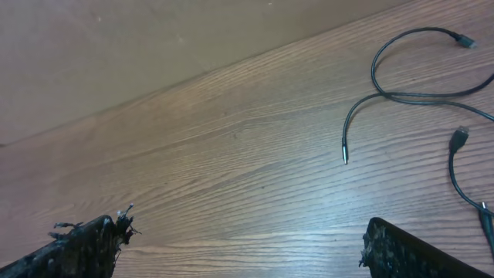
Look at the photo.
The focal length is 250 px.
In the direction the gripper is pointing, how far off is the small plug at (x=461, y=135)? 0.262 m
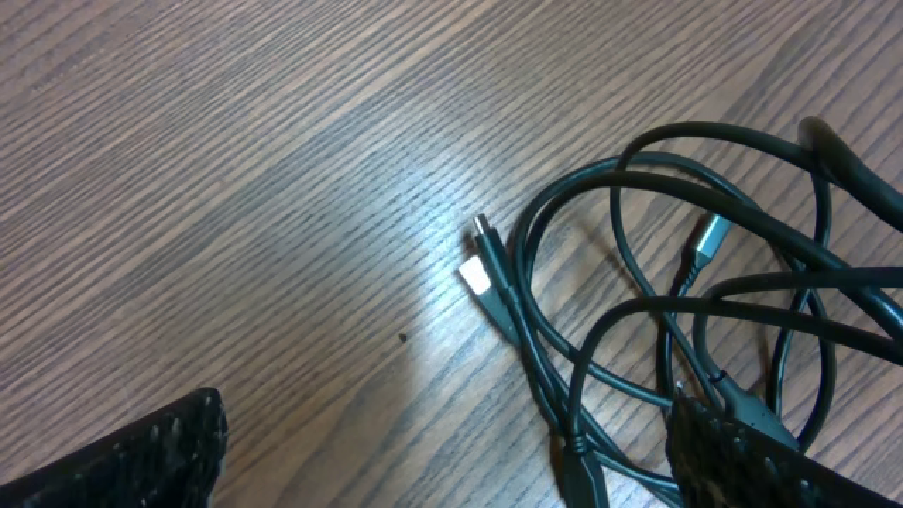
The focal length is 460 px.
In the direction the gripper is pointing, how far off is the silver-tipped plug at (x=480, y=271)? 0.098 m
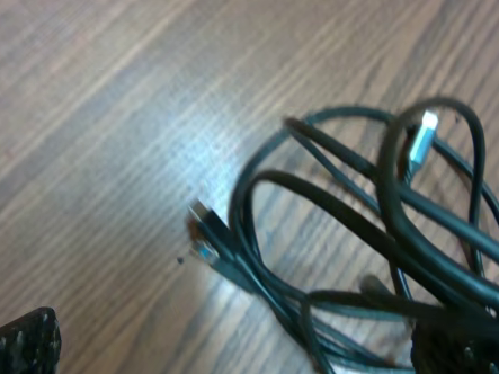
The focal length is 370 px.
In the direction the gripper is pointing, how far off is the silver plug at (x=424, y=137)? 0.123 m
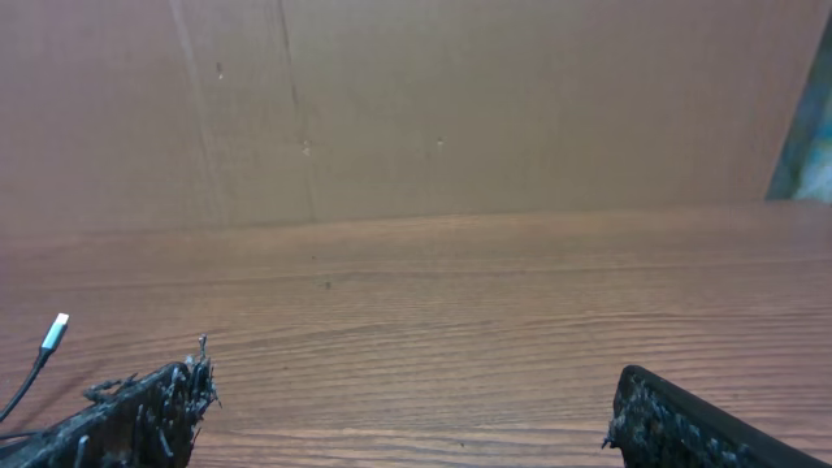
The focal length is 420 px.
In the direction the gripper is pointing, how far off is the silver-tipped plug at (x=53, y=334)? 0.203 m
